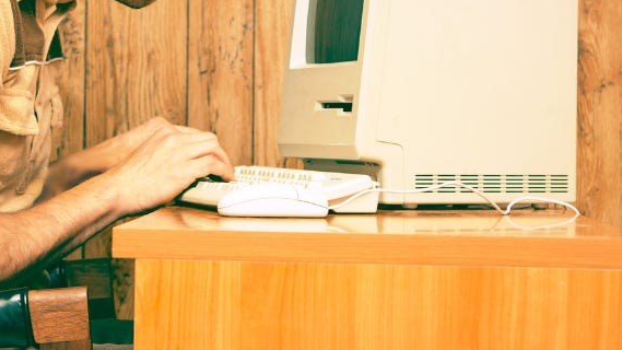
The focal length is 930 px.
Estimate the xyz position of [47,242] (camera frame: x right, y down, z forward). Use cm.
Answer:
(-31, 8, 109)

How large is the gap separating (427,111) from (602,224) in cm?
28

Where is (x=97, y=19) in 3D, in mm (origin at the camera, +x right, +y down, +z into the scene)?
(-442, -323, 1886)

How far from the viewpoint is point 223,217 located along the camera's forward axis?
1059mm

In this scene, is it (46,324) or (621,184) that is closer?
(46,324)

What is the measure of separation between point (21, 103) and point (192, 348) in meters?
0.43

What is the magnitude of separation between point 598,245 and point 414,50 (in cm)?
41

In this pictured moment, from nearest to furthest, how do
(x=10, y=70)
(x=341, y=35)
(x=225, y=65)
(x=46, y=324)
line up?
1. (x=46, y=324)
2. (x=10, y=70)
3. (x=341, y=35)
4. (x=225, y=65)

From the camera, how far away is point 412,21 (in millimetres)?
1232

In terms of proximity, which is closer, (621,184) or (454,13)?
(454,13)

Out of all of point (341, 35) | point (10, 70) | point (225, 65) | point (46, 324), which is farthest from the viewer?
point (225, 65)

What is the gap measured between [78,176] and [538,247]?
825mm

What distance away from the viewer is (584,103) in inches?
78.1

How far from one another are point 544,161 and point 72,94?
3.29 feet

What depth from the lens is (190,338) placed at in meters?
0.91

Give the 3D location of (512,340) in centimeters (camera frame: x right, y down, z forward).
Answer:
(19, 15, 92)

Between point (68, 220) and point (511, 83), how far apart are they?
2.03 feet

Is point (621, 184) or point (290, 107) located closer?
point (290, 107)

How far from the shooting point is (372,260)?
0.91 meters

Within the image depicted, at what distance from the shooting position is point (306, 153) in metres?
1.35

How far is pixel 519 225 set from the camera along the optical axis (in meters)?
1.04

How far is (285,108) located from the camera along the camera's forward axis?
4.74 ft

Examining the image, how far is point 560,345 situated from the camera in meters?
0.92
